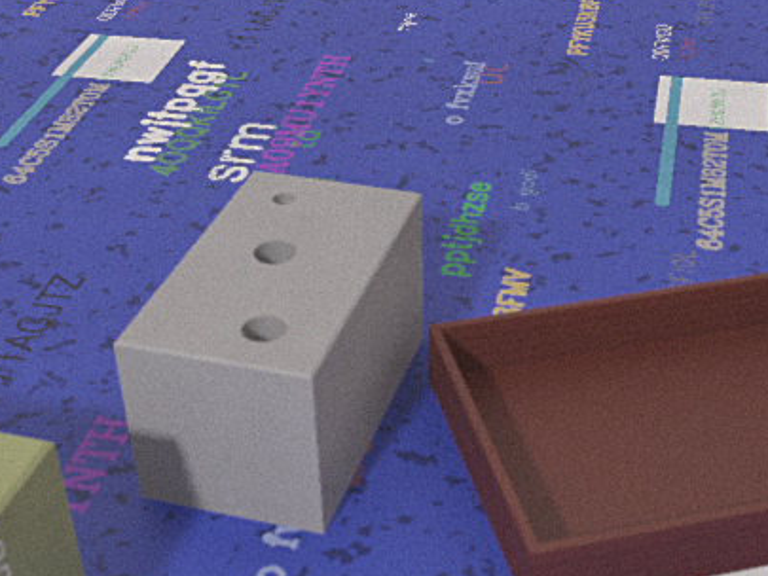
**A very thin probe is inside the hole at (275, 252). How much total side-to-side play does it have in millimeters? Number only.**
8

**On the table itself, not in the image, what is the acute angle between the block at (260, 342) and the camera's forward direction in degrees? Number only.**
19

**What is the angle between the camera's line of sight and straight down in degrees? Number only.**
56

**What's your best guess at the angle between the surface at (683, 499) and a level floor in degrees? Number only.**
0

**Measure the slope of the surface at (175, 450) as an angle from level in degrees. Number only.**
90

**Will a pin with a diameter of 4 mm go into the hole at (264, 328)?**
yes

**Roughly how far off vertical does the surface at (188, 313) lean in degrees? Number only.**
90

